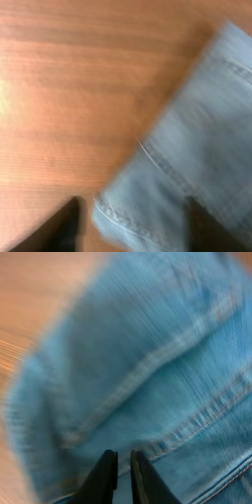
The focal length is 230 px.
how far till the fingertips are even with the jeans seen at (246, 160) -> 139 mm.
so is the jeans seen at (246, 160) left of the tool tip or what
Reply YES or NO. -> NO.
